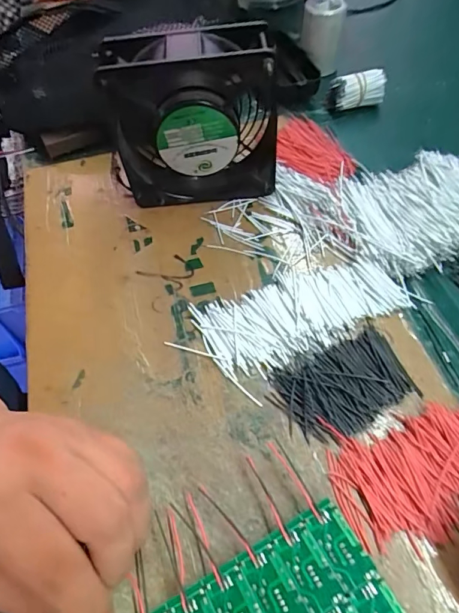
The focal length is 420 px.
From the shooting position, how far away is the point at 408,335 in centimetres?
28.3

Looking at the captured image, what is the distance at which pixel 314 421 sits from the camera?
0.832 feet

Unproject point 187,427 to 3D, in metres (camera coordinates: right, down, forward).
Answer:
(-0.026, 0.076, 0.260)

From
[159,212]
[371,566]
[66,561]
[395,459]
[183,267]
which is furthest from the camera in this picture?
[159,212]

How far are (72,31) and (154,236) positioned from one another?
0.27 meters

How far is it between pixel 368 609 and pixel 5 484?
17.4 cm

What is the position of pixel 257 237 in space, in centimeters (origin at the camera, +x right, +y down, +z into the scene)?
(2.3, -5.6, 33.6)

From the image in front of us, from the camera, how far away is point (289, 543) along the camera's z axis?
0.697 feet

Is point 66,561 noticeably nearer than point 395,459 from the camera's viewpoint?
Yes

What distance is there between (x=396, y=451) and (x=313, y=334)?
8.7cm

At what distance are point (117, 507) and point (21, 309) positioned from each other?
597 millimetres

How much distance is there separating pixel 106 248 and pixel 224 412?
168 millimetres

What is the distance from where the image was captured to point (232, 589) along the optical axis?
8.02 inches

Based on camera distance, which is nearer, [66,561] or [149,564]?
[66,561]

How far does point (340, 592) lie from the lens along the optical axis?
19.9cm

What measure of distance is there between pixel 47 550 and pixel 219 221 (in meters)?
0.26

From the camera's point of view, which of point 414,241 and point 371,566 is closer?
point 371,566

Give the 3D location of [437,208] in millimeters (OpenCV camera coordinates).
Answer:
(162, -76, 323)

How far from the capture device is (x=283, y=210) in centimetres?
34.5

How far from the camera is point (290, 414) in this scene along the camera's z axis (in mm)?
258

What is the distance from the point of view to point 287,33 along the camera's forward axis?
48.6 centimetres

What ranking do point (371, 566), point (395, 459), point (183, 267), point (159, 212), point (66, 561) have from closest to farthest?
1. point (66, 561)
2. point (371, 566)
3. point (395, 459)
4. point (183, 267)
5. point (159, 212)

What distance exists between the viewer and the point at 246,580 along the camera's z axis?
0.673ft
